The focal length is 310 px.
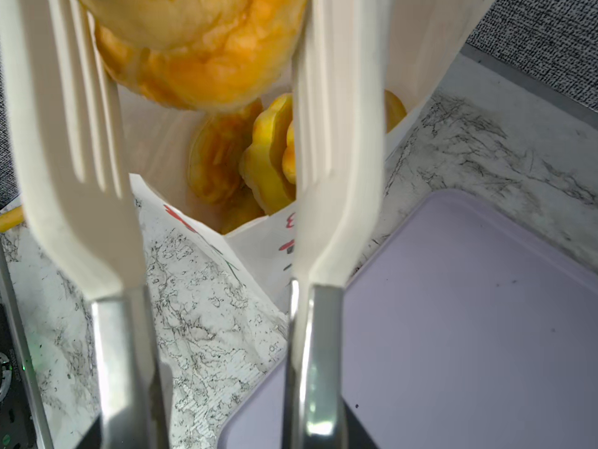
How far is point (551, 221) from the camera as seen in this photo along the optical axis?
1.271ft

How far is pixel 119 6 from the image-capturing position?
0.054 m

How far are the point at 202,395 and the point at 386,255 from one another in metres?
0.255

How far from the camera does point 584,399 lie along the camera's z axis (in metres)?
0.336

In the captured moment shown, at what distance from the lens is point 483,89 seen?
0.445m

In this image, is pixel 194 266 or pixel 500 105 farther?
pixel 500 105

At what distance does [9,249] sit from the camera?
1.413 feet

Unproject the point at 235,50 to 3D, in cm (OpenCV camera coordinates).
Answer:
(-1.5, -3.8, 7.0)

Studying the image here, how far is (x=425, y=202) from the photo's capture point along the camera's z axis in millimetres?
398

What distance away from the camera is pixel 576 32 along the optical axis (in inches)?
15.93

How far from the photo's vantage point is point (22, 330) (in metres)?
0.390

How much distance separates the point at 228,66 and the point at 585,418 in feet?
1.325

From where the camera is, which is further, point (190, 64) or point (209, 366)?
point (209, 366)

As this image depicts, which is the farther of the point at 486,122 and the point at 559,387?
the point at 486,122

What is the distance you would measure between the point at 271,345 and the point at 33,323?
0.350m

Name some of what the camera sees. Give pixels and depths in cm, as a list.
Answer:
- flat lilac tray [496,340]: 35.2 cm

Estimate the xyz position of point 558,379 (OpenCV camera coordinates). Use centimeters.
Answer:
(22.0, 12.4, 34.1)

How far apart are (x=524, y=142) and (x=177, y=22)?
455 mm
